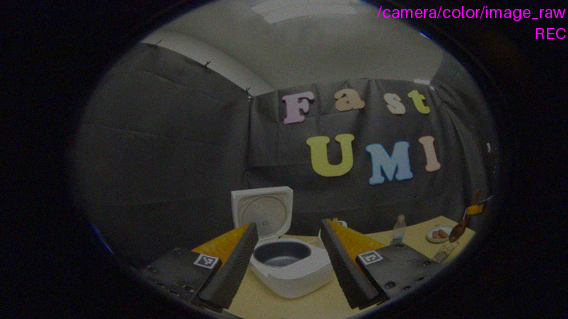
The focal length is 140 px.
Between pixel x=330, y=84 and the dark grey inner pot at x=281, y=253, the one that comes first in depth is the dark grey inner pot at x=281, y=253.
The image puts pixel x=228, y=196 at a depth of 37.9 in.
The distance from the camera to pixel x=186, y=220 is 24.7 in.
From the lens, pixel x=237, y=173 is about 42.8 in away.
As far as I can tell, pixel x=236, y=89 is 46.0 in from the camera.
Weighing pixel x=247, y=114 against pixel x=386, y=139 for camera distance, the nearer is pixel x=386, y=139.
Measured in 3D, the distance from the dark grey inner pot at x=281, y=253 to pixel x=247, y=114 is 51.7 in.
